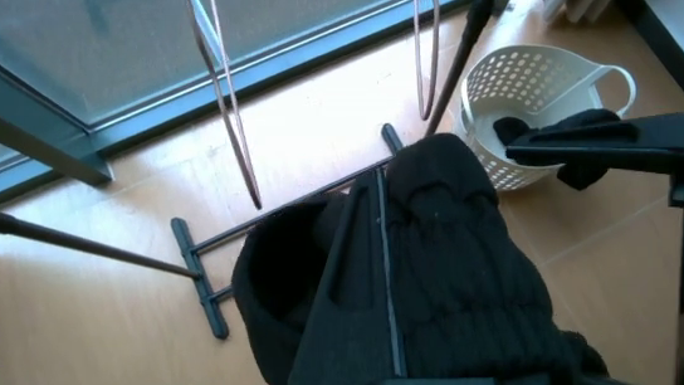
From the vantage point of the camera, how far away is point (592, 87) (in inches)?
44.40

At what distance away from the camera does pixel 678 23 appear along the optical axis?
4.432 feet

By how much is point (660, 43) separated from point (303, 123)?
1.312 meters

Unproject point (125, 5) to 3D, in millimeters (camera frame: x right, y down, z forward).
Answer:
(-511, -441, 998)

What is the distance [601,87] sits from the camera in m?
1.443

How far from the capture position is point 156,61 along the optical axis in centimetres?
119.2

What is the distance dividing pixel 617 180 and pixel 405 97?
777 mm

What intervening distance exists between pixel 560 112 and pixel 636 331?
2.333ft

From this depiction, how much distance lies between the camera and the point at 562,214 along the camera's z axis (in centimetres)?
131.5

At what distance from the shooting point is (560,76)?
1188mm

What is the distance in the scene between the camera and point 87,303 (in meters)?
1.244

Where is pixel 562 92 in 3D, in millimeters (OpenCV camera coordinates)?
(667, -304, 1215)

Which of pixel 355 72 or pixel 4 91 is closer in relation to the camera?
pixel 4 91

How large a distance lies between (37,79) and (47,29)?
174mm

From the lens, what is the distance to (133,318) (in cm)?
123.2

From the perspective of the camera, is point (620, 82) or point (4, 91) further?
point (620, 82)

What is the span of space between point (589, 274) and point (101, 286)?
1.498m

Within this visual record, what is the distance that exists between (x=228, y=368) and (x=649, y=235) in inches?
54.44

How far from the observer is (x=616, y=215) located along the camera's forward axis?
1.311 metres

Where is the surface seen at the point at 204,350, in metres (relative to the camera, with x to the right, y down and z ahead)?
(-0.402, 0.461, 1.208)

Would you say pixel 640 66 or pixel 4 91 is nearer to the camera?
pixel 4 91
